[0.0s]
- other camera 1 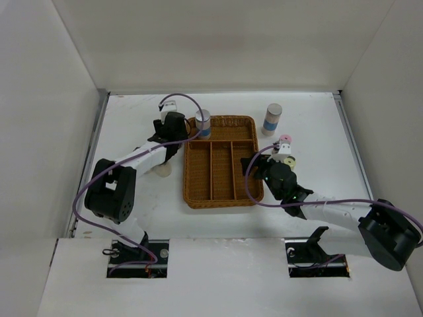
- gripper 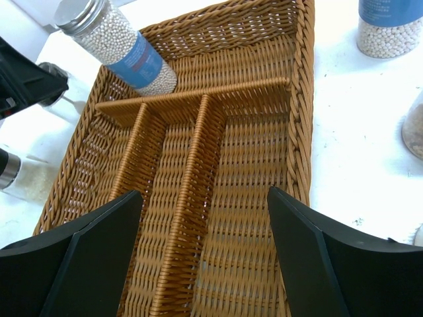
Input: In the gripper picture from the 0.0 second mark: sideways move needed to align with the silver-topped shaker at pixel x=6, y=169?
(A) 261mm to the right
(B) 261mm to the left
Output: (B) 261mm to the left
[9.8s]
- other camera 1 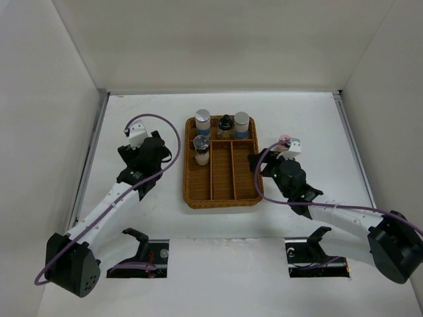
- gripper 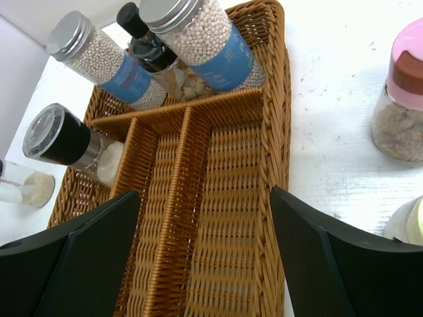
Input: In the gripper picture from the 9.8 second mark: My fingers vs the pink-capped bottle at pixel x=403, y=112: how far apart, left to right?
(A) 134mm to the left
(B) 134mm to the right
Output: (B) 134mm to the right
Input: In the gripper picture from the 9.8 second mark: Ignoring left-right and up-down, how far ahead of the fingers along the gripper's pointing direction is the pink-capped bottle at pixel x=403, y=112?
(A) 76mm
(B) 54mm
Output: (B) 54mm
